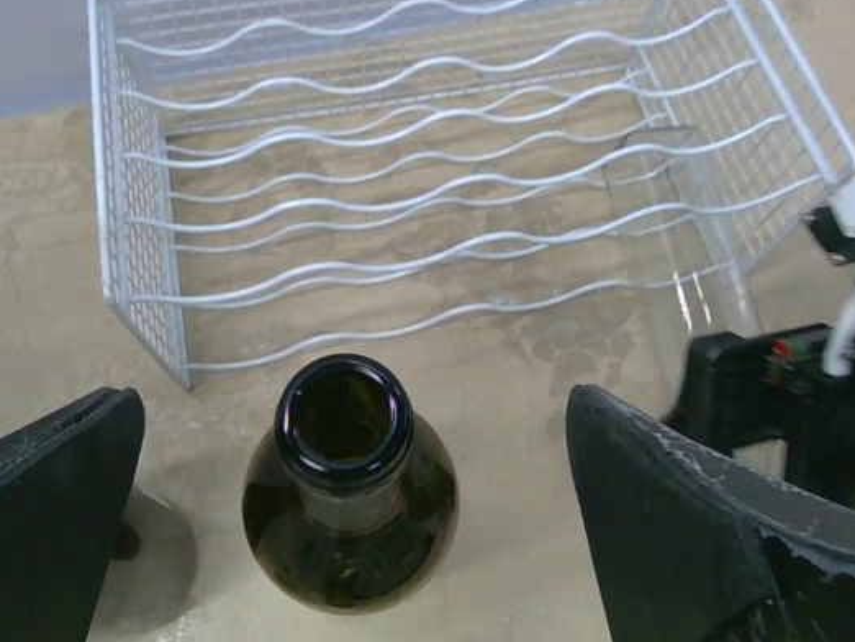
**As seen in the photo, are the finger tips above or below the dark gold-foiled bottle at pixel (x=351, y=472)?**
above

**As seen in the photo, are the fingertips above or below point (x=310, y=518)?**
above

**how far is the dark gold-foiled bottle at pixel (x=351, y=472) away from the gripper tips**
1.6 centimeters

